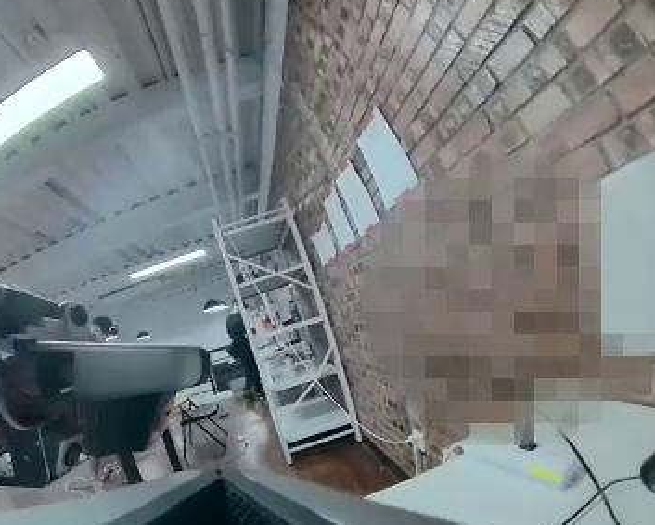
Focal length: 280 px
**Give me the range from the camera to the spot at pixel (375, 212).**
Close to 46.2 in.

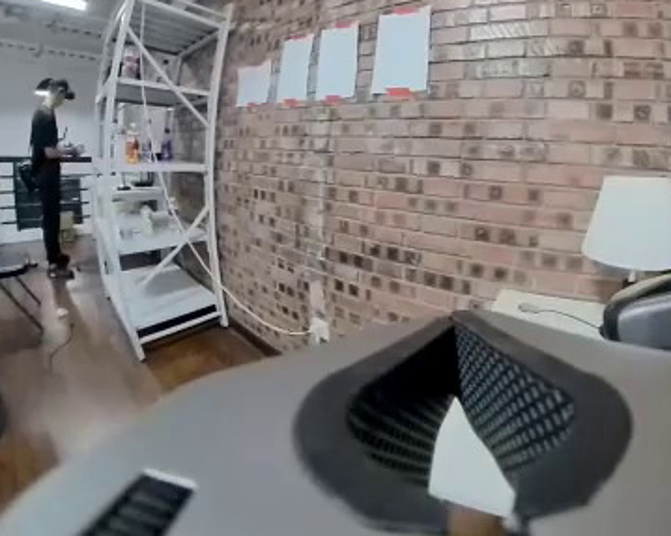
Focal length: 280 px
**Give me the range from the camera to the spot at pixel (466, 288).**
Close to 32.2 in.

